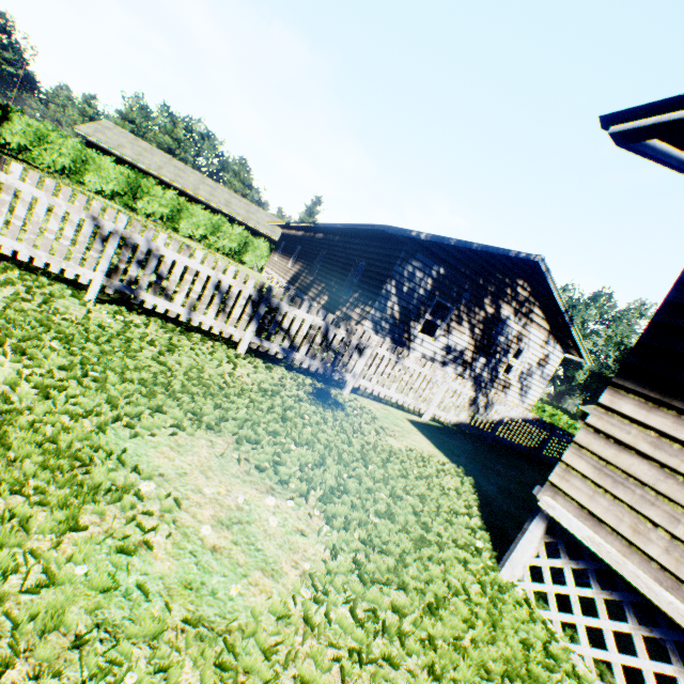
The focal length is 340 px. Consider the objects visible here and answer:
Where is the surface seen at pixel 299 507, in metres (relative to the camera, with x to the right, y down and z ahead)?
(-0.39, 1.53, 3.17)

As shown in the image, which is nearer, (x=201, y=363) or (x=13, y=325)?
(x=13, y=325)

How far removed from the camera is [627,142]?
311 cm

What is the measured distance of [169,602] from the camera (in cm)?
181

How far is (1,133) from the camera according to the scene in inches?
874

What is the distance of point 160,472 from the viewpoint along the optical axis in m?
2.71

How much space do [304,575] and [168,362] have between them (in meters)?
3.20

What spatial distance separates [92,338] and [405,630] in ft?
14.4

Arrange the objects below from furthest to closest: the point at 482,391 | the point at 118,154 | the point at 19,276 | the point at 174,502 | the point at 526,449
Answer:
the point at 118,154
the point at 526,449
the point at 482,391
the point at 19,276
the point at 174,502

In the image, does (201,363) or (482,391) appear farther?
(482,391)

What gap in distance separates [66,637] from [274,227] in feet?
119

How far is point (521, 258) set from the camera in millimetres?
13234

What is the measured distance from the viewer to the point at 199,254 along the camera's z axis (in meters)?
5.74

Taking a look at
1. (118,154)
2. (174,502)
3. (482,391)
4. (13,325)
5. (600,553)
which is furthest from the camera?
(118,154)

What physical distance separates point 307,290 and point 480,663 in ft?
54.6

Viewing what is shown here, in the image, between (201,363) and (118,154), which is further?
(118,154)

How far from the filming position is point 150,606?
180 cm

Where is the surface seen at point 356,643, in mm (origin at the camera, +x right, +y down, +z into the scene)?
(92, 1933, 2189)

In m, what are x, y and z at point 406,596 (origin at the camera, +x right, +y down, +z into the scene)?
(0.52, 2.05, 2.75)

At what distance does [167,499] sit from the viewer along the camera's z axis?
8.20 ft

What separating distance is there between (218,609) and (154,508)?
82cm

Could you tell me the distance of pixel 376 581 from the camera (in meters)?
2.75

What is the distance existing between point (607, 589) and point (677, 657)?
1.70 feet
